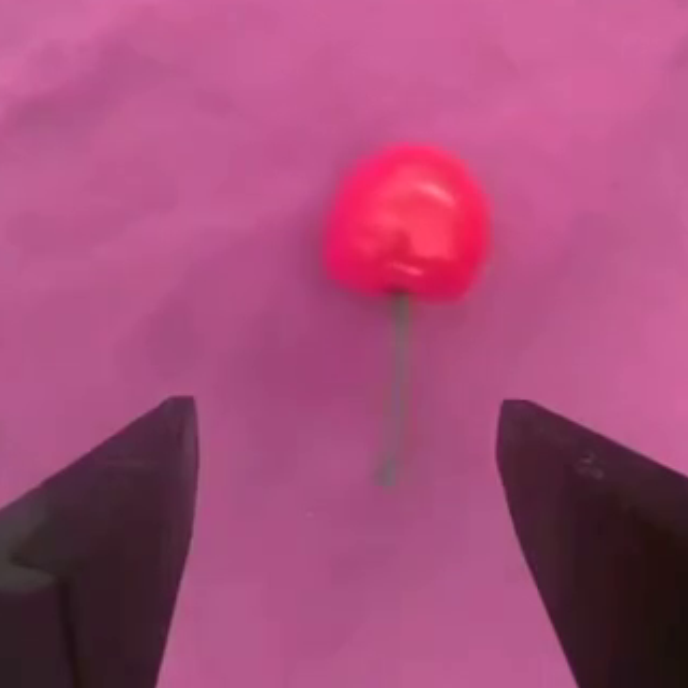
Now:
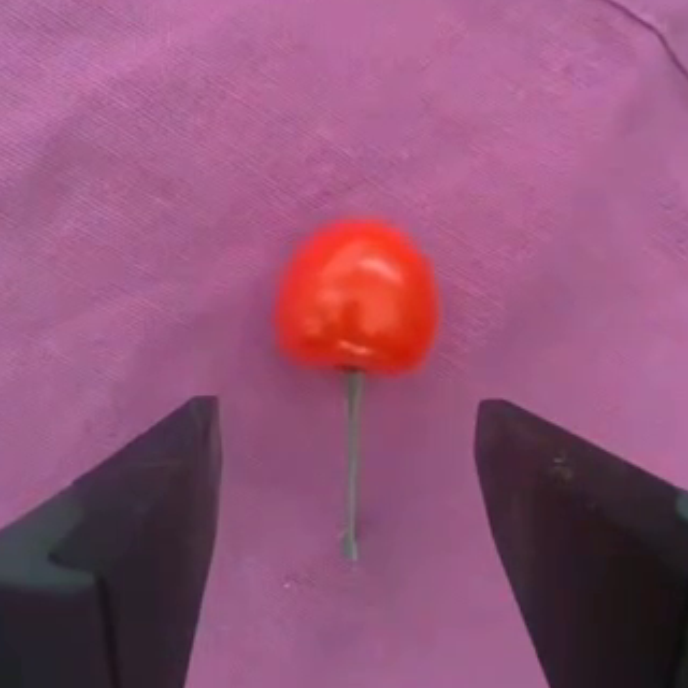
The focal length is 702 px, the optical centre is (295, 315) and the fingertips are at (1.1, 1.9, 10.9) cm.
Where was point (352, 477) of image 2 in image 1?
[390, 400]
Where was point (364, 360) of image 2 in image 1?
[414, 280]
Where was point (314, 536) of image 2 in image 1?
[346, 457]
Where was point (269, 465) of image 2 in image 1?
[309, 382]
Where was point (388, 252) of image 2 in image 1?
[441, 177]
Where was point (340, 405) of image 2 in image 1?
[387, 325]
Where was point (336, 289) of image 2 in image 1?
[388, 211]
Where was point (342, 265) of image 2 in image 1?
[395, 188]
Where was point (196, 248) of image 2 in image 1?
[246, 163]
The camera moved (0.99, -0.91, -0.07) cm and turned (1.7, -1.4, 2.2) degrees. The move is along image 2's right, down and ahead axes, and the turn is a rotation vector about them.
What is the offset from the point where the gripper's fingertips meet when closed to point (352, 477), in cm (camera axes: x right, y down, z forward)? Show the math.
In image 1: (390, 400)
Lens distortion: small
Corrected for the turn = (390, 400) rotated by (-1.7, 1.4, -2.2) degrees = (412, 417)
Disparity in x = 412 - 352 = 60 px
Pixels from centre = 412 - 295 = 117 px
Depth = (focal length * move right - pixels from centre * move ahead) / disparity = (702 * 0.99 - 117 * (-0.07)) / 60 = (694.98 - (-8.19)) / 60 = 703.17 / 60 = 11.7 cm
Right of the camera = (x - centre x) * depth / focal length = (352 - 295) * 11.7 / 702 = 0.9 cm
Down from the camera = (y - centre y) * depth / focal length = (477 - 315) * 11.7 / 702 = 2.7 cm
Offset = (right, down, depth) - fingertips = (0.9, 2.7, 11.7) - (1.1, 1.9, 10.9) = (-0.2, 0.8, 0.8) cm
Is that point where the fingertips would close? maybe
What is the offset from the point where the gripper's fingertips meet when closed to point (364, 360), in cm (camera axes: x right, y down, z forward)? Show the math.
In image 1: (414, 280)
Lens distortion: small
Corrected for the turn = (414, 280) rotated by (-1.7, 1.4, -2.2) degrees = (431, 296)
Disparity in x = 431 - 364 = 67 px
Pixels from centre = 431 - 295 = 136 px
Depth = (focal length * move right - pixels from centre * move ahead) / disparity = (702 * 0.99 - 136 * (-0.07)) / 67 = (694.98 - (-9.52)) / 67 = 704.5 / 67 = 10.5 cm
Right of the camera = (x - centre x) * depth / focal length = (364 - 295) * 10.5 / 702 = 1.0 cm
Down from the camera = (y - centre y) * depth / focal length = (360 - 315) * 10.5 / 702 = 0.7 cm
Offset = (right, down, depth) - fingertips = (1.0, 0.7, 10.5) - (1.1, 1.9, 10.9) = (-0.1, -1.2, -0.4) cm
Is that point where the fingertips would close? maybe
